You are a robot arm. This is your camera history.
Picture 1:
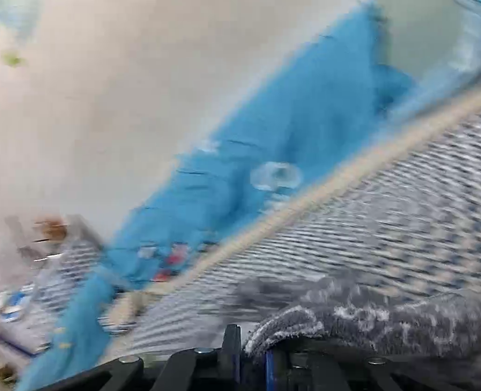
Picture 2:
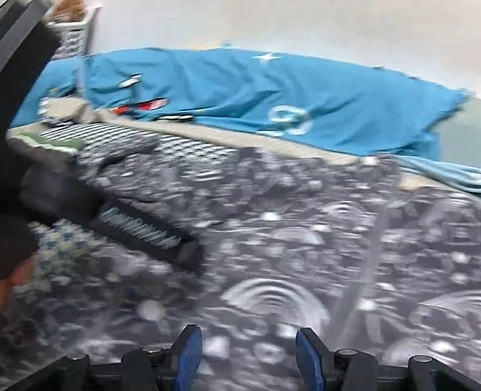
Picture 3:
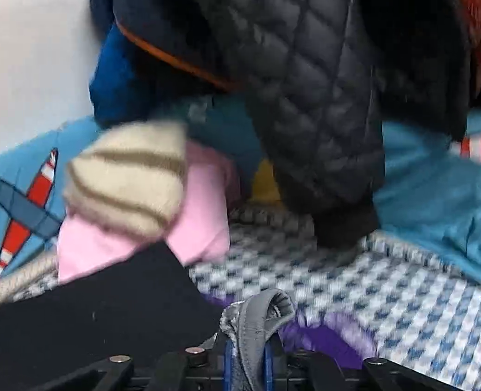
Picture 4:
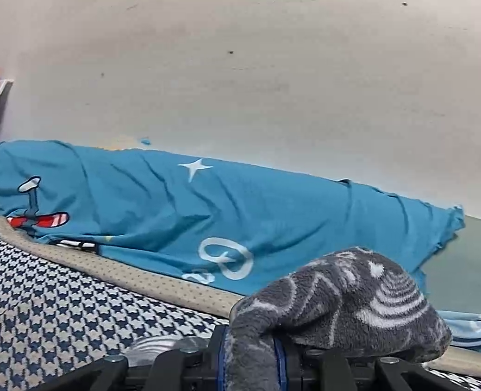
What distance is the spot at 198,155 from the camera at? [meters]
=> 0.557 m.
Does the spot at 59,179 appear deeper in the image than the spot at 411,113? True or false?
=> True.
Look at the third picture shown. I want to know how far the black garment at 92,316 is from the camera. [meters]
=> 0.223 m or so.
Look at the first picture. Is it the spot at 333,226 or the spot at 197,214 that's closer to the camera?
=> The spot at 333,226 is in front.
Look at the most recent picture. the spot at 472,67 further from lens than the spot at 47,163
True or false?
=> False.
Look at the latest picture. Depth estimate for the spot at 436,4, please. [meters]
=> Its depth is about 0.415 m.
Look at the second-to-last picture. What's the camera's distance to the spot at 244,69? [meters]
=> It's 0.295 m away.
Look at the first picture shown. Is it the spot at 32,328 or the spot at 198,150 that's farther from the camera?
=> The spot at 32,328 is deeper.
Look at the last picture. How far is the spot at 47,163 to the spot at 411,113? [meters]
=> About 0.602 m apart.
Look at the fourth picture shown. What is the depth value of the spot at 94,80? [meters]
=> Depth: 0.627 m.
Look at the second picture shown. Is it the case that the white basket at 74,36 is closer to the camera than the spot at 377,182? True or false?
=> False.
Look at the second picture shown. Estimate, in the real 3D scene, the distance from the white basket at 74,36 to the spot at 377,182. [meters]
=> They're about 0.924 m apart.
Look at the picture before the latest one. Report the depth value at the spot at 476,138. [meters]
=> About 0.280 m.
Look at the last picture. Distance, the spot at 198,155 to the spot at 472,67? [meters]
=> Straight line: 0.456 m.
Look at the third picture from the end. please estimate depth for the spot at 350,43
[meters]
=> Depth: 0.584 m.
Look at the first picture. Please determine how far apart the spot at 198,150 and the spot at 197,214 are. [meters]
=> 0.125 m
